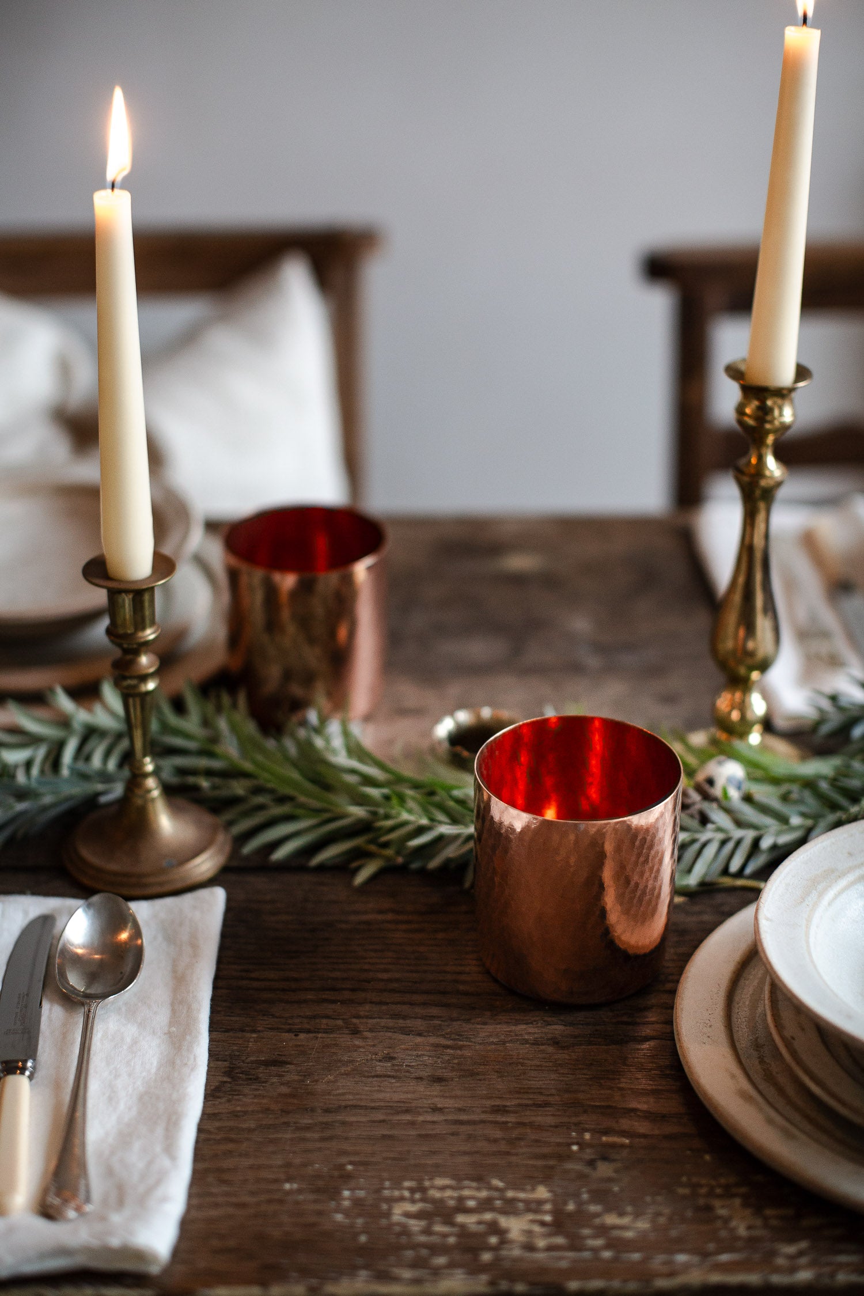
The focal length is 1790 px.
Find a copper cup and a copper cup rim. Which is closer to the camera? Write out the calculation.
Copper cup: pixel (575, 856), depth ≈ 73.3 cm
Copper cup rim: pixel (578, 718), depth ≈ 82.8 cm
Compare the depths: 73.3 < 82.8
Answer: copper cup
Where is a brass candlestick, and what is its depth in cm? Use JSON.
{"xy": [753, 565], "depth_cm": 90.4}
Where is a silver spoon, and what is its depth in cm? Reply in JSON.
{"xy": [88, 982], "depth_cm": 75.8}
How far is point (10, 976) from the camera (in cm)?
75.6
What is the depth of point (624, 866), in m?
0.736
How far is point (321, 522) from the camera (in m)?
1.035
